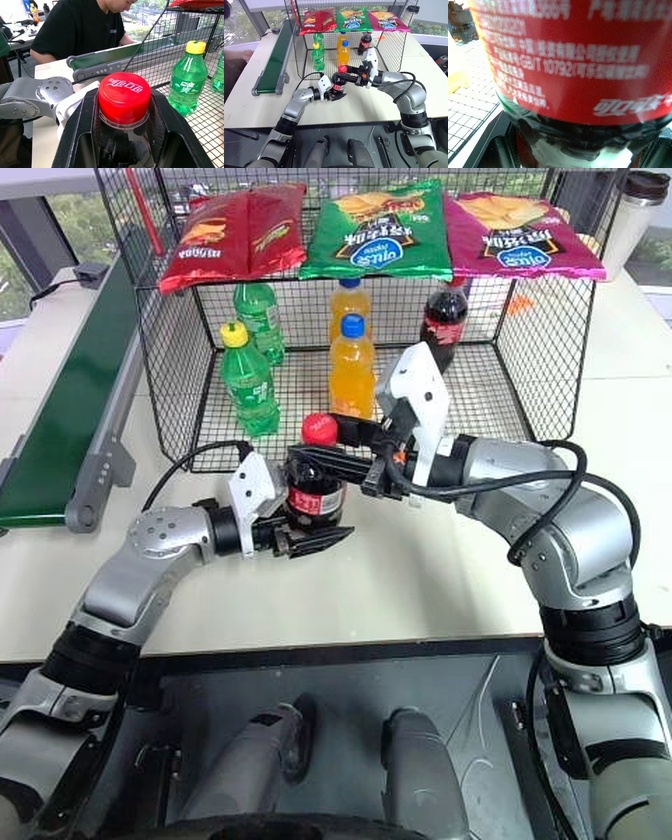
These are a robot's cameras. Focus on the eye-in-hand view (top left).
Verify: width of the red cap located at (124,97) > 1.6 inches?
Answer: No.
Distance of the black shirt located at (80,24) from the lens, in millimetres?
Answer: 679 millimetres.
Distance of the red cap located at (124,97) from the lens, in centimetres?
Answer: 7.0 centimetres.
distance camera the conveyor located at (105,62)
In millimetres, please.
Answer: 429 millimetres.
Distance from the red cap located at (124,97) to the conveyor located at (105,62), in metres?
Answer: 0.367 metres.
